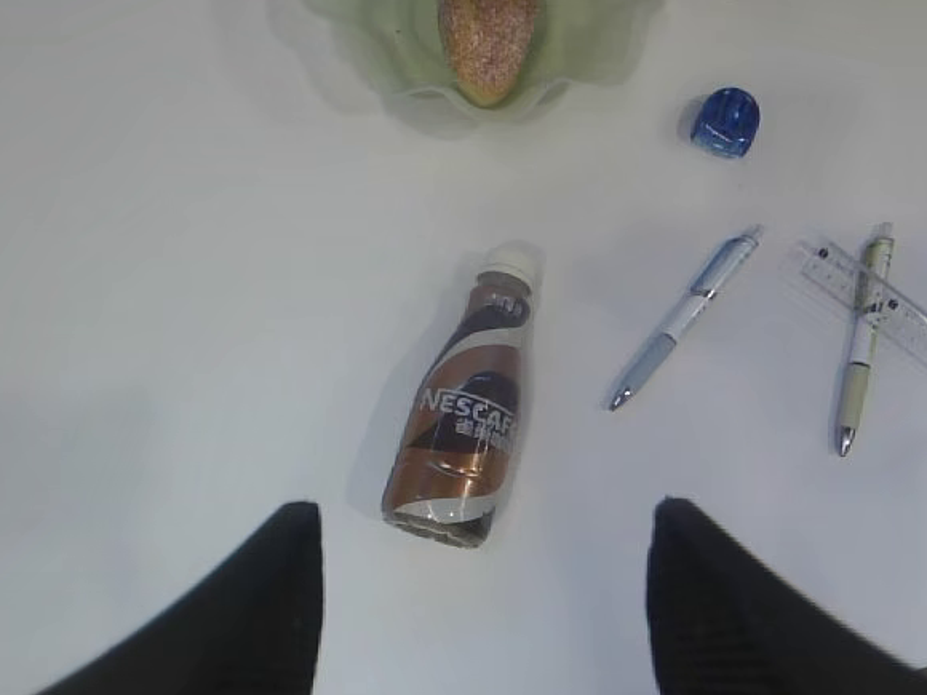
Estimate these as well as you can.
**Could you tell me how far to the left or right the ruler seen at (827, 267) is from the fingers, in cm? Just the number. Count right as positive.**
21.0

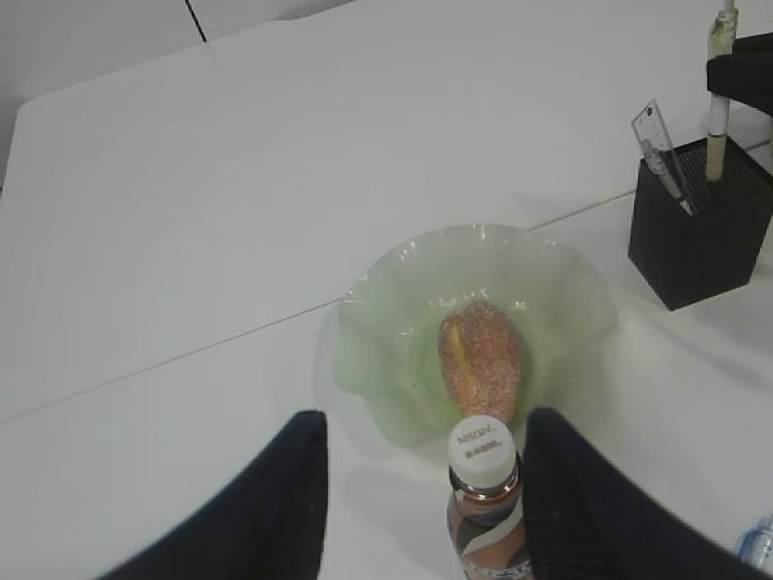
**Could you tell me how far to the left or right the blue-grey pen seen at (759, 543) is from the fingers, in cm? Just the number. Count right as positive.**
21.1

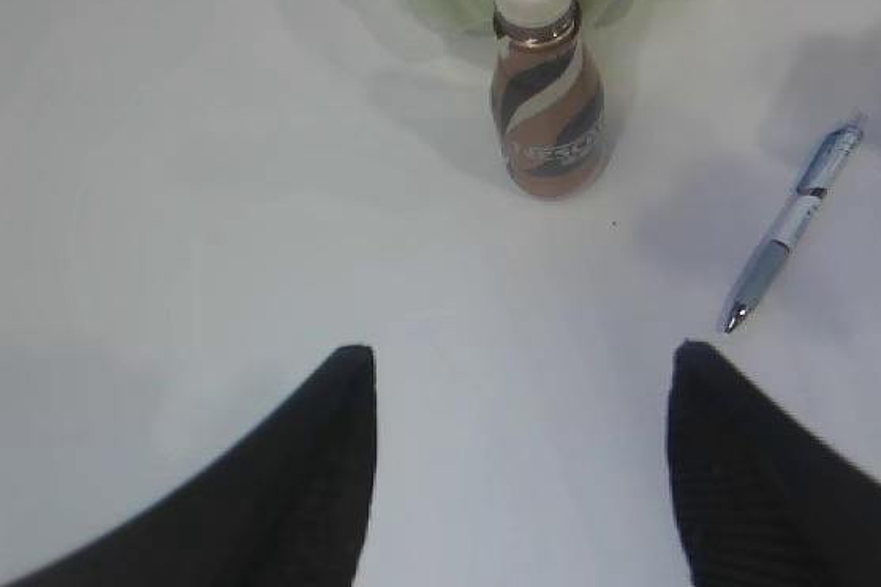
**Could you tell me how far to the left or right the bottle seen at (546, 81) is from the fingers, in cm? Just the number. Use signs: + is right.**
1.3

